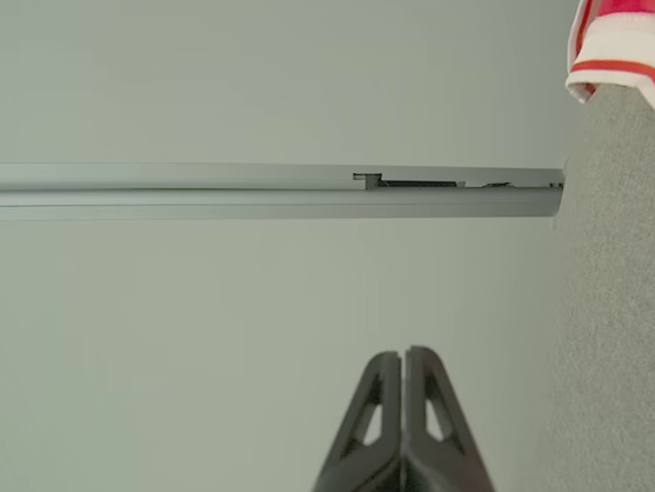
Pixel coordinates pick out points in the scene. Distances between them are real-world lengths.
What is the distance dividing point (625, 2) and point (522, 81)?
0.49 meters

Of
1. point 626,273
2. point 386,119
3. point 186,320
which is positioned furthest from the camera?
point 186,320

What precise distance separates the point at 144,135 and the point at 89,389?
37.9 cm

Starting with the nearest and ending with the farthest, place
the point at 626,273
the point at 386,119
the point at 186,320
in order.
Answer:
the point at 626,273 → the point at 386,119 → the point at 186,320

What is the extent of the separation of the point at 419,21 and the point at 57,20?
0.40 metres

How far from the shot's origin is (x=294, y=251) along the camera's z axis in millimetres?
760

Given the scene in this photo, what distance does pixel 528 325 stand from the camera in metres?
0.75

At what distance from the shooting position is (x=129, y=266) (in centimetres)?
78.8

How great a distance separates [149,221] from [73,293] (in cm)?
15.2

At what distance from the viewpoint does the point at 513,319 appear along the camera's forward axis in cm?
75.7

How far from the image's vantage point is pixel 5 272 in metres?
0.80

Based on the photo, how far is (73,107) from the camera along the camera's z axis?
28.84 inches

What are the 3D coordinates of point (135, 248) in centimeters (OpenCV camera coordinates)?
(-24.4, 0.6, 77.9)

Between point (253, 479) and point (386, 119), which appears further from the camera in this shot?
point (253, 479)

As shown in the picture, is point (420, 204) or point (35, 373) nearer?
point (420, 204)

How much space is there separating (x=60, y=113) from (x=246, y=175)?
0.735ft

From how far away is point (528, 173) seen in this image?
0.69 metres

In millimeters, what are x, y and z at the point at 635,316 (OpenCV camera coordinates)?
(150, 33, 266)

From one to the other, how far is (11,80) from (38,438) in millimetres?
511

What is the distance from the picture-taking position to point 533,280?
0.73m

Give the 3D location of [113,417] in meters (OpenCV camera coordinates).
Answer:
(-0.316, 0.255, 0.871)

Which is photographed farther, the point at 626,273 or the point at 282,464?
the point at 282,464

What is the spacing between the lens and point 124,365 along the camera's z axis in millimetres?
840
